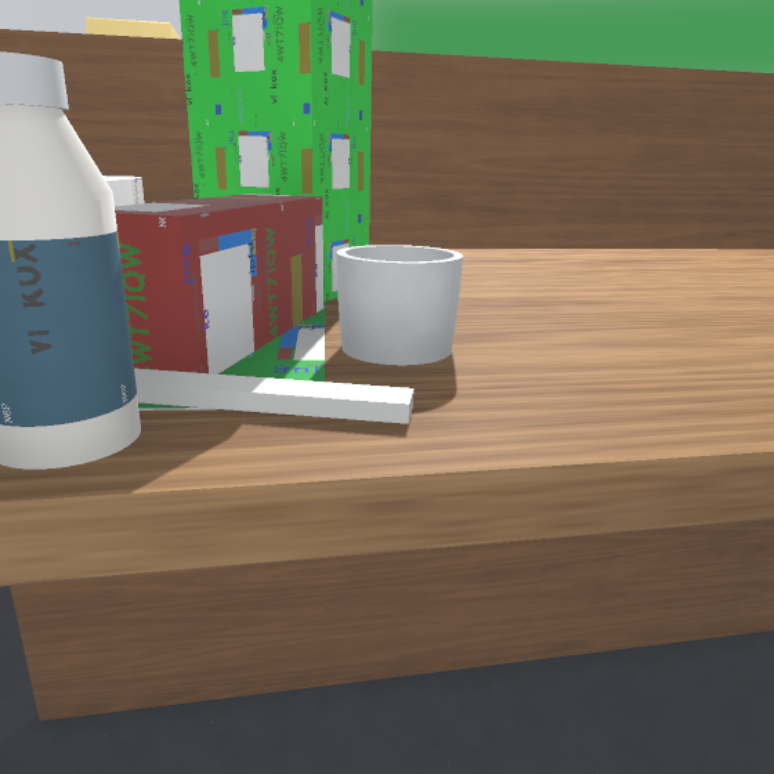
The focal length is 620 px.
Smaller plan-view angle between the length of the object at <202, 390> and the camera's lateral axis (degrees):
8 degrees
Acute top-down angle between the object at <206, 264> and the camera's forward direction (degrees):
14 degrees
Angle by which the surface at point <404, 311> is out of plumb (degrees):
3 degrees
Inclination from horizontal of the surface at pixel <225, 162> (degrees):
90 degrees
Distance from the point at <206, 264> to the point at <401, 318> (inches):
3.7 inches
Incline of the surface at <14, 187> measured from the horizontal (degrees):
64 degrees
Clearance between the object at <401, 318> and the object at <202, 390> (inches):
2.2 inches
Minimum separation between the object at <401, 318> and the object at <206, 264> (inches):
1.4 inches
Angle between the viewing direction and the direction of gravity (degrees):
70 degrees
